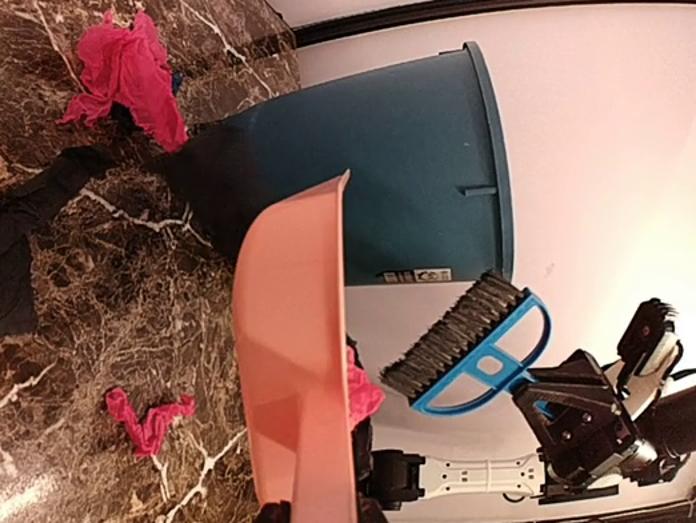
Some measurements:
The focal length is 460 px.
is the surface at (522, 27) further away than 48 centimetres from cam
Yes.
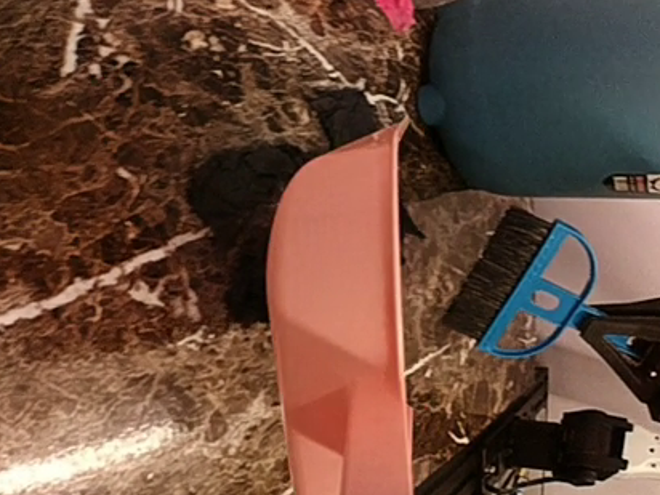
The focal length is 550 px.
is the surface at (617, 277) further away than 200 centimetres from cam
No.
